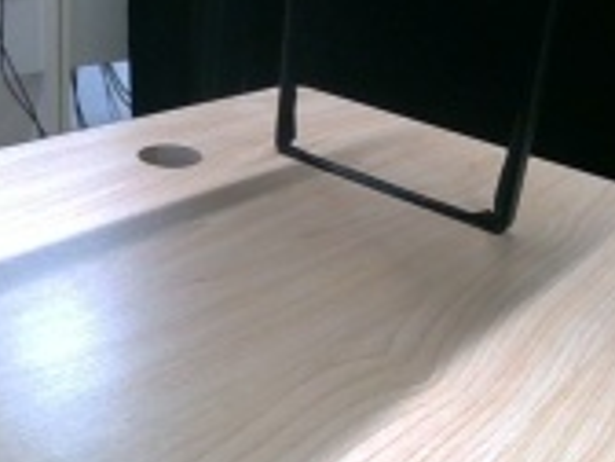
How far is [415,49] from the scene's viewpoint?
1.372 metres

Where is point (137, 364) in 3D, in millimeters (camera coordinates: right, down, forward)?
(-91, 71, 425)

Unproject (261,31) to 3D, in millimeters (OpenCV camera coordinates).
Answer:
(-95, -406, 1596)

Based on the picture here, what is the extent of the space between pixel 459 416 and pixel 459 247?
21.9 cm

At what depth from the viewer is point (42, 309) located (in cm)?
46.6

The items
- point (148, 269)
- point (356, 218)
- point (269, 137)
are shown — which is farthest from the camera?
point (269, 137)

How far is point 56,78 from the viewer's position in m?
1.927

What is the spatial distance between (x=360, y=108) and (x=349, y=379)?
60.3cm

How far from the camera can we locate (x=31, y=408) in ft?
1.246

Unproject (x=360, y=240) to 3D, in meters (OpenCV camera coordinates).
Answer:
(0.039, 0.006, 0.611)

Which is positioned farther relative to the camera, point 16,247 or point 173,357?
point 16,247

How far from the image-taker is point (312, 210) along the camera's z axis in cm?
65.5

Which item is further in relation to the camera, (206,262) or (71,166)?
(71,166)

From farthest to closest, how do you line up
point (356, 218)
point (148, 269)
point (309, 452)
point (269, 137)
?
point (269, 137), point (356, 218), point (148, 269), point (309, 452)

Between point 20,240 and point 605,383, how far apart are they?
0.387 meters

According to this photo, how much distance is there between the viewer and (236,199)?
0.661 m

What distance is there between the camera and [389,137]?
2.888 ft

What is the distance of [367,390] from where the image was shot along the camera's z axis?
16.79 inches

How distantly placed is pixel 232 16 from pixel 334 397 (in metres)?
1.263

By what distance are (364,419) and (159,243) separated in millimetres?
231

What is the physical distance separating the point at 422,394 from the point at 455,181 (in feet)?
1.189

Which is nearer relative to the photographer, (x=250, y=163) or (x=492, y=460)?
(x=492, y=460)

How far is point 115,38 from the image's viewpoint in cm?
205.7
